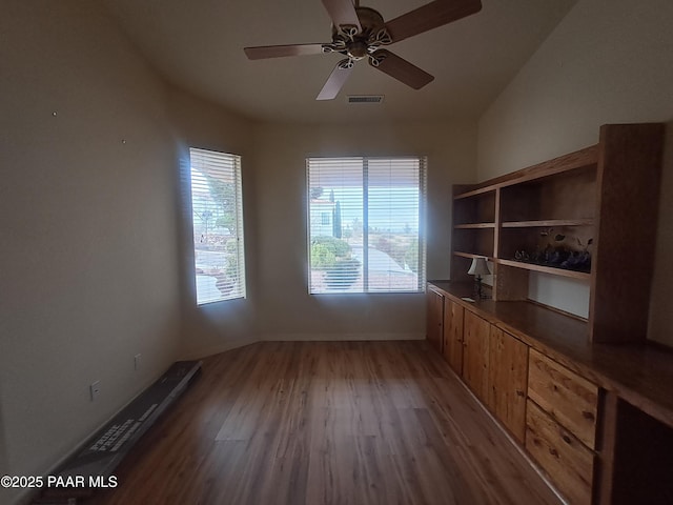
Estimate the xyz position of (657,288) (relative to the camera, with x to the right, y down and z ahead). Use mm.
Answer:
(1806, 204, 1523)

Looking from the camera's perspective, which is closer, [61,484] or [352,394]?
[61,484]

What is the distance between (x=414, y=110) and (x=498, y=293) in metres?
2.30

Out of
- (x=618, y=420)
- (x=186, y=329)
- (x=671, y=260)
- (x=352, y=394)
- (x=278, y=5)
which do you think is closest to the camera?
(x=618, y=420)

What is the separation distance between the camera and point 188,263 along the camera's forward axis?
305cm

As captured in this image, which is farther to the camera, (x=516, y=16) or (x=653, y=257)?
(x=516, y=16)

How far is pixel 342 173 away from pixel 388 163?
2.06ft

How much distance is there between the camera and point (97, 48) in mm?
1986

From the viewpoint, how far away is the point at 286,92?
2.88 meters

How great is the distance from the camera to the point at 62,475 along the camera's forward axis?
1.55 m

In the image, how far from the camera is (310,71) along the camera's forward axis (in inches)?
101

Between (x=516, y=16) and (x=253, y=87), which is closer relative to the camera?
(x=516, y=16)

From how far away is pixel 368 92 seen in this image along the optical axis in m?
2.88

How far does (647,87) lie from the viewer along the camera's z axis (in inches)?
61.3

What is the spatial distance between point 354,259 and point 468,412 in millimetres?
2075

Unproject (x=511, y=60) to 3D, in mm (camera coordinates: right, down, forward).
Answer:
(1607, -1761, 2486)

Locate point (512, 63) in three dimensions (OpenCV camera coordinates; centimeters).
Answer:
(164, -176, 252)

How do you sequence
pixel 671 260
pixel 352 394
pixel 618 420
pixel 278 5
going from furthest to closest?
1. pixel 352 394
2. pixel 278 5
3. pixel 671 260
4. pixel 618 420

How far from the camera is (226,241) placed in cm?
335

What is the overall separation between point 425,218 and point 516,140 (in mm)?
1269

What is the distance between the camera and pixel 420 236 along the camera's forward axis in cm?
363

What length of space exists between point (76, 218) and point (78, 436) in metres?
1.42

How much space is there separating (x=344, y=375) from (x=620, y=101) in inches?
118
